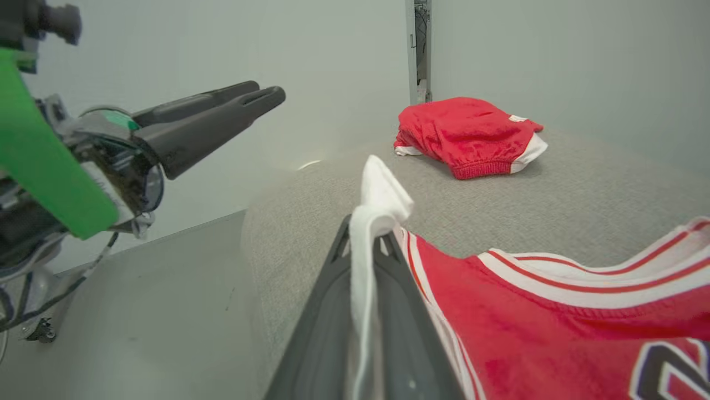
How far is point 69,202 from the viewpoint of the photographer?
0.378 feet

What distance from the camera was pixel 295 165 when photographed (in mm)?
853

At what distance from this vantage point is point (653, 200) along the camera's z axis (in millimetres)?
285

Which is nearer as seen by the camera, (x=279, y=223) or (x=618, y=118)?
(x=279, y=223)

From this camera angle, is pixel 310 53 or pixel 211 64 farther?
pixel 310 53

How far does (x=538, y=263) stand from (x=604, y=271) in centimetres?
4.8

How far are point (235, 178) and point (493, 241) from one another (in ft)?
2.42

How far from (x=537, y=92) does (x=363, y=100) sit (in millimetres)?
463

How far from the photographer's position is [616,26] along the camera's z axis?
495 mm

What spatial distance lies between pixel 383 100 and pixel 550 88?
0.44m

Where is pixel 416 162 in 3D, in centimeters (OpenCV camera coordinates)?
(9.2, -5.3, 40.6)

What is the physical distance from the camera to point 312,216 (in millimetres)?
335

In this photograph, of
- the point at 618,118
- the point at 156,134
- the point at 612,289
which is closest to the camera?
the point at 156,134

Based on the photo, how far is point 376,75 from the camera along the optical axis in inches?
32.34

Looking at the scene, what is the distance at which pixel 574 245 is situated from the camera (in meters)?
0.24

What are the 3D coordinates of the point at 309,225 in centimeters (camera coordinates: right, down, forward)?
(-5.3, 3.3, 32.4)

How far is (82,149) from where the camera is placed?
4.75 inches

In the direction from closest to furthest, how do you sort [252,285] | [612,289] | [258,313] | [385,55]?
[612,289] < [258,313] < [252,285] < [385,55]

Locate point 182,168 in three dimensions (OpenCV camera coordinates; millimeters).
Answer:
(-96, -17, 151)

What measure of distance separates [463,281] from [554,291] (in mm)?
64

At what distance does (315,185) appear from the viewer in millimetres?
396

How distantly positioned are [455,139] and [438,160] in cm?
4.6

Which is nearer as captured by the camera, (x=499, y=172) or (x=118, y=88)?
(x=499, y=172)
